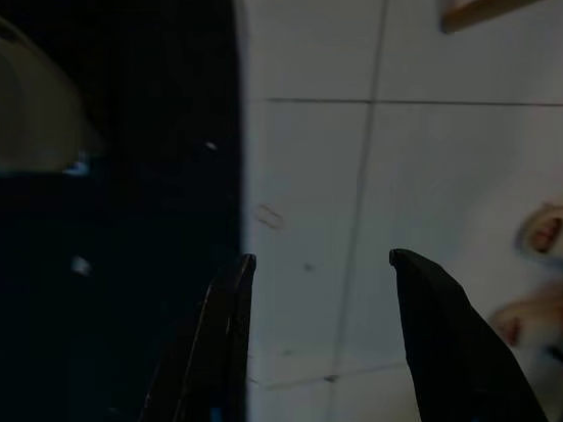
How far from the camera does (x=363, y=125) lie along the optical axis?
1.902 feet

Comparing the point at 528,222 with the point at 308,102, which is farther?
the point at 528,222

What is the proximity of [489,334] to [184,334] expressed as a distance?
0.181 feet

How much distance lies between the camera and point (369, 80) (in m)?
0.570

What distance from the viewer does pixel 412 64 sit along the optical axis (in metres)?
0.582

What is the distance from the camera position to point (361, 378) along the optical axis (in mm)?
773

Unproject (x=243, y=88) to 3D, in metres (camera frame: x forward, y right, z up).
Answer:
(0.504, -0.046, 0.149)

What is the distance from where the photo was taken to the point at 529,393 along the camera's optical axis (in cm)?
6.6

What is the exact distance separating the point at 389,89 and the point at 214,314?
56.5 centimetres

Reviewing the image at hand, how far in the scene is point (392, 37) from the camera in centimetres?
56.2

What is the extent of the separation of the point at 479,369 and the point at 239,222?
0.495 metres

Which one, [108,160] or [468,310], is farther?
[108,160]

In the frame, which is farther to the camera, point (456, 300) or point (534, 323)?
point (534, 323)

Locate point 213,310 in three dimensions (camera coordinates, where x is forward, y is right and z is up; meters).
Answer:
(0.079, -0.013, -0.019)

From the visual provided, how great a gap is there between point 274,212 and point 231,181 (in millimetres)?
75

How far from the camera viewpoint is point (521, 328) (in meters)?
0.812

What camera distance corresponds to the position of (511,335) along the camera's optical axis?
32.71 inches

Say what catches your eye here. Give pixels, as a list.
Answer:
- dark panel (98, 223)
